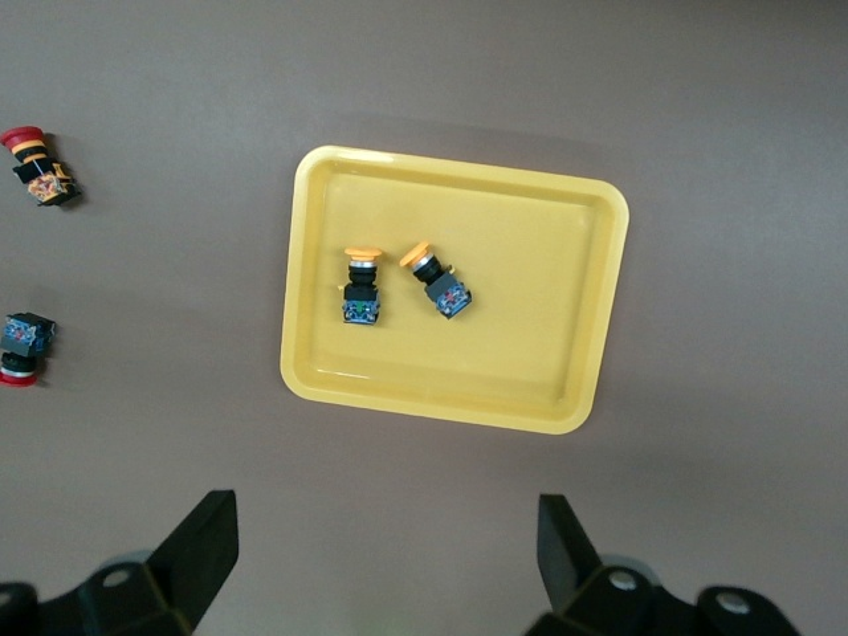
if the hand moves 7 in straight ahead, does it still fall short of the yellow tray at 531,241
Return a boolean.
true

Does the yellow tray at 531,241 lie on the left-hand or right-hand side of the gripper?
right

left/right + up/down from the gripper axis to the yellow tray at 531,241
right: 4.9 in / up: 3.8 in

